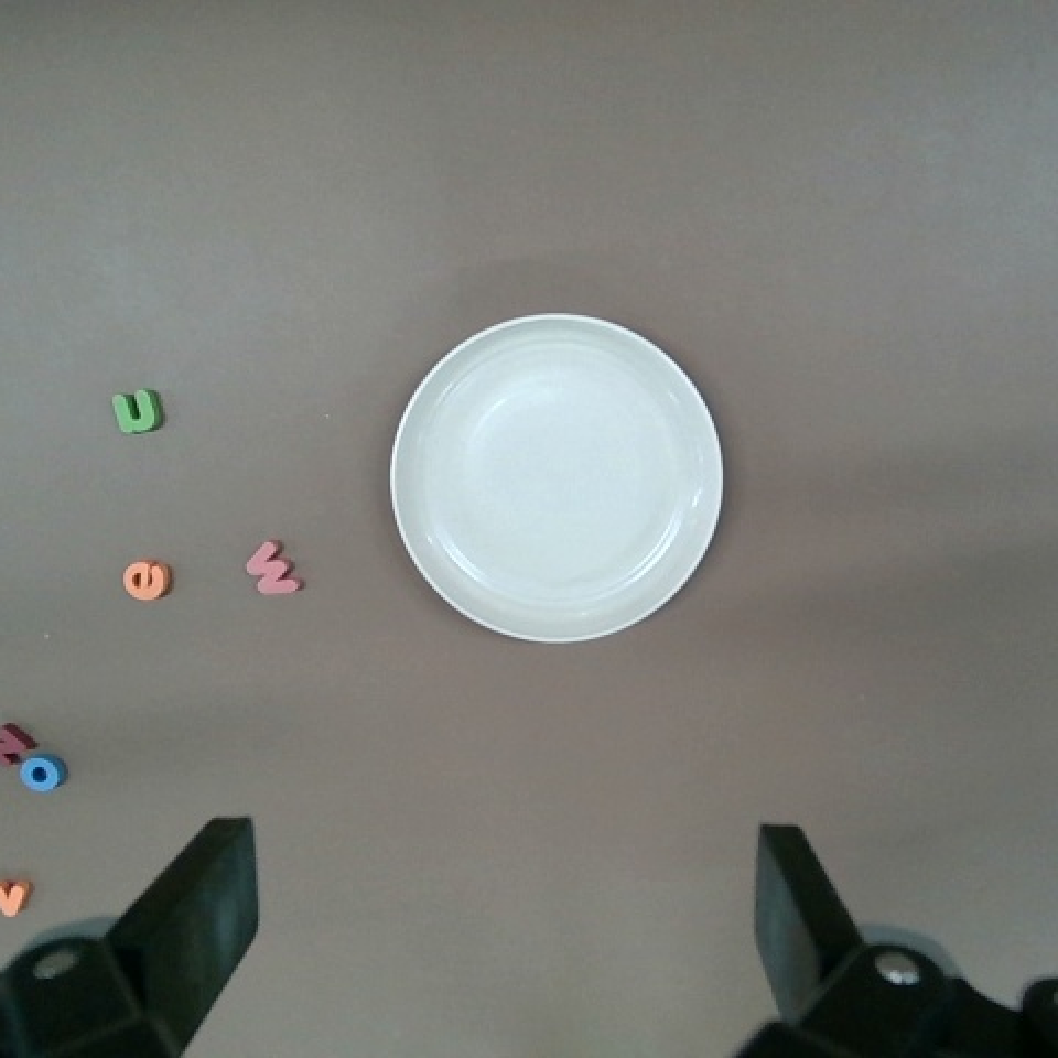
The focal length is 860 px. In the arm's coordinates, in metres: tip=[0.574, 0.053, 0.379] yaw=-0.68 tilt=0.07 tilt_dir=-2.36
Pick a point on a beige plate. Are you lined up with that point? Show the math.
Beige plate: at (556, 477)
Where the gripper would land: (551, 514)
Offset right in the image ~ 0.003 m
Offset up in the image ~ 0.023 m
Image right, in the arm's axes = (cos(yaw), sin(yaw)) = (cos(-0.68), sin(-0.68)) = (0.778, -0.629)
Image up, in the arm's axes = (-sin(yaw), cos(yaw)) = (0.629, 0.778)
Move = offset right * image right + offset up * image up = 0.003 * (0.778, -0.629) + 0.023 * (0.629, 0.778) = (0.017, 0.016) m
Target = tip + move = (0.574, 0.053) + (0.017, 0.016) = (0.591, 0.069) m
Distance to move = sqrt(0.017**2 + 0.016**2) = 0.023 m
Lined up (within 0.02 m)? 0.023 >= 0.02, so no
